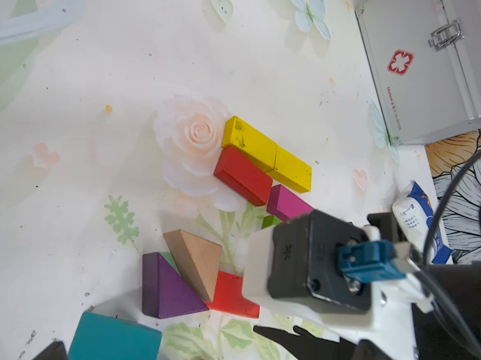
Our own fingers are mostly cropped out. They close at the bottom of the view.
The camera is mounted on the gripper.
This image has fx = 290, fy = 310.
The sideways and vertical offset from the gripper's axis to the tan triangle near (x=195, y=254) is 14 millimetres left and 48 millimetres down.
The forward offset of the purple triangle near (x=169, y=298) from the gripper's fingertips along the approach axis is 86 millimetres.
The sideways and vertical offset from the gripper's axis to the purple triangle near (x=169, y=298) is 31 millimetres left and 62 millimetres down.
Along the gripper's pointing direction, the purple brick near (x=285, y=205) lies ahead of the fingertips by 209 millimetres.
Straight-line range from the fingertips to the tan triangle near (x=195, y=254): 125 millimetres.
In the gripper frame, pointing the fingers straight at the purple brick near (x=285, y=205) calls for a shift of 75 millimetres right and 61 millimetres down.
